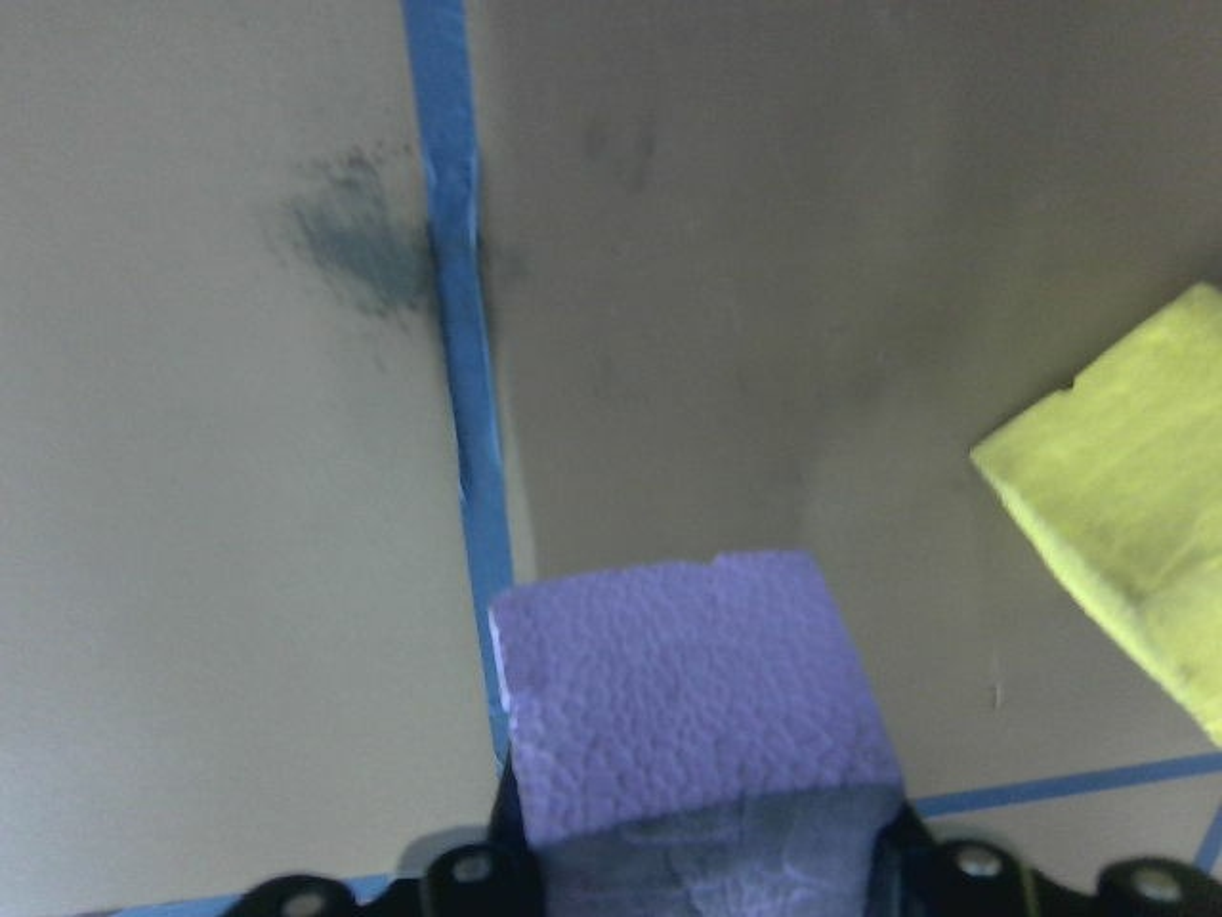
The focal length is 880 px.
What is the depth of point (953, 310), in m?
0.191
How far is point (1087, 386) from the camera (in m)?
0.199
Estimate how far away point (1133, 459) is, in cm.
18.1
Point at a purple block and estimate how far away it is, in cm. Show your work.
Pixel: (688, 698)
Edge pixels: (514, 771), (884, 724)
Size in pixels = √((884 - 514)² + (771 - 724)²) = 373 px
Actual size ≈ 5.3 cm
Depth = focal length · actual size / size in pixels = 880 · 5.3 / 373 = 12.5 cm
